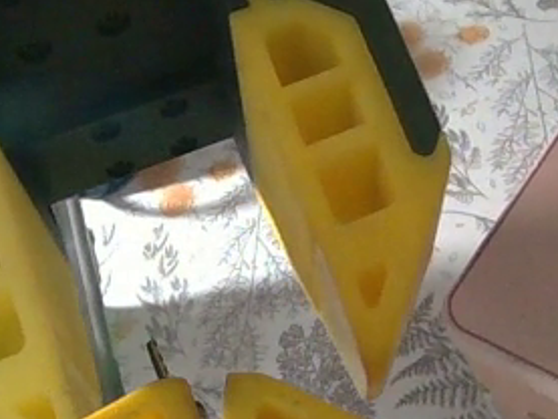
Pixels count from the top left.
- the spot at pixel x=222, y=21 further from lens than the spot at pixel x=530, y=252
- No.
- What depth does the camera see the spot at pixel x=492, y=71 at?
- Around 0.538 metres.
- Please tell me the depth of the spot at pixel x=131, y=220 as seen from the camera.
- Around 0.573 metres.
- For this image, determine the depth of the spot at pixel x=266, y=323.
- Around 0.480 metres.
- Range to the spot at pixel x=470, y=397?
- Around 0.413 metres.
